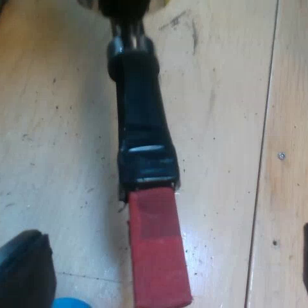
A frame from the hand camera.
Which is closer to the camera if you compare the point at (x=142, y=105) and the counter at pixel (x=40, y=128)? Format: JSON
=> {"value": "point at (x=142, y=105)"}
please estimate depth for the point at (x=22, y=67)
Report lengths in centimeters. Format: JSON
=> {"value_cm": 32.4}
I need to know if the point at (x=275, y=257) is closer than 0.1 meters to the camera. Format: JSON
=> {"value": false}
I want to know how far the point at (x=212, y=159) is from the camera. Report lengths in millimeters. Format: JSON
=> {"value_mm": 306}
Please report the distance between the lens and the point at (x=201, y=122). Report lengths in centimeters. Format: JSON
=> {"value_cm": 31.8}
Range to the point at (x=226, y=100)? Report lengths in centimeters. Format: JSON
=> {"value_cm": 32.8}
